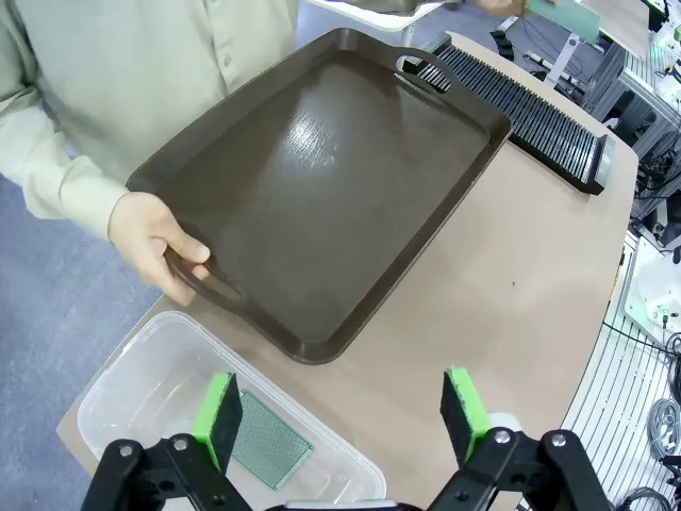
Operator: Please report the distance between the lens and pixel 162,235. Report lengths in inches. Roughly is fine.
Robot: Pixel 162,235 sits about 15 in away.
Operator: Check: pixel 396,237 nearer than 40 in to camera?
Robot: yes
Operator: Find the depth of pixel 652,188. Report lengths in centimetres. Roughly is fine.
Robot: The camera is 153 cm from pixel 652,188.
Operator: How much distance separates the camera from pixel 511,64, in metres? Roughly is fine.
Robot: The camera is 0.80 m from pixel 511,64.
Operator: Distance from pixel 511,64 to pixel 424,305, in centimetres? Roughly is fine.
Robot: That's roughly 67 cm.
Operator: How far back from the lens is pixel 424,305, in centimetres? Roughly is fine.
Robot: The camera is 54 cm from pixel 424,305.
